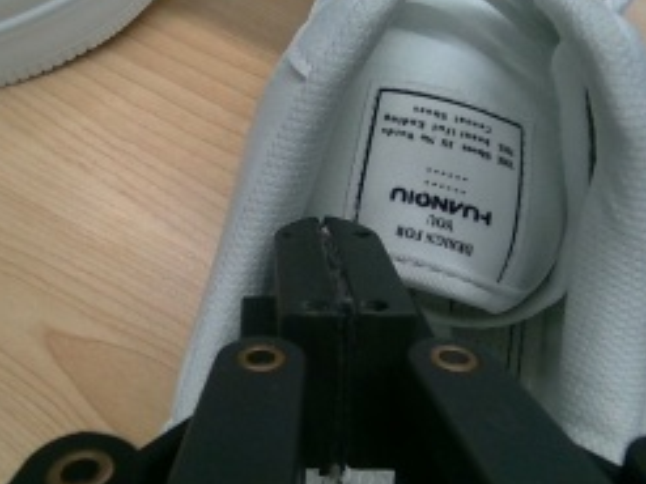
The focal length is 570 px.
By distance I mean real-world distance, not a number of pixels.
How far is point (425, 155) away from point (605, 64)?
0.040 metres

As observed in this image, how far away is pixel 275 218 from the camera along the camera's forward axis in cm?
12.4

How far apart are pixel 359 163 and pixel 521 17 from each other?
2.12 inches

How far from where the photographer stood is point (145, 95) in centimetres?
23.2

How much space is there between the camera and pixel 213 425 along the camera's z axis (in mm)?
59

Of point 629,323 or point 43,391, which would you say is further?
point 43,391

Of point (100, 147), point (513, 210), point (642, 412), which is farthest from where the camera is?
point (100, 147)

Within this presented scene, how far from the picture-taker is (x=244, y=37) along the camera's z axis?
249 mm

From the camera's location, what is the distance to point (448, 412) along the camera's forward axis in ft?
0.207

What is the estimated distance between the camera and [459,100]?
13.6 cm

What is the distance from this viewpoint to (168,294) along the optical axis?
0.617ft

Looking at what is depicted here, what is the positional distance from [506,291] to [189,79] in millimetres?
166

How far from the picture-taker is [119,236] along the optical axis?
199 millimetres

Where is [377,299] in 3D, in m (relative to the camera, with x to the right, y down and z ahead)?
(0.008, 0.008, 0.083)

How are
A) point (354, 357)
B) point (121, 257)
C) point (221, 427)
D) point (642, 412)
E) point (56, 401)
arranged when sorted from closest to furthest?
point (221, 427)
point (354, 357)
point (642, 412)
point (56, 401)
point (121, 257)

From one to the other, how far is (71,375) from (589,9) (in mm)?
168

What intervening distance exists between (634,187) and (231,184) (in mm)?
138

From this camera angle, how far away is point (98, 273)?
19.1 cm

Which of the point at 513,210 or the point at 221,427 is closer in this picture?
the point at 221,427

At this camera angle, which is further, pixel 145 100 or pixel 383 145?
pixel 145 100

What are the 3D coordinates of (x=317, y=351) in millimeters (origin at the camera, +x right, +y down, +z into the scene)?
(-1, 15, 80)

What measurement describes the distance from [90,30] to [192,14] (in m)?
0.048

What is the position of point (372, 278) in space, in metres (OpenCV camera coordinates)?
(0.007, 0.006, 0.089)
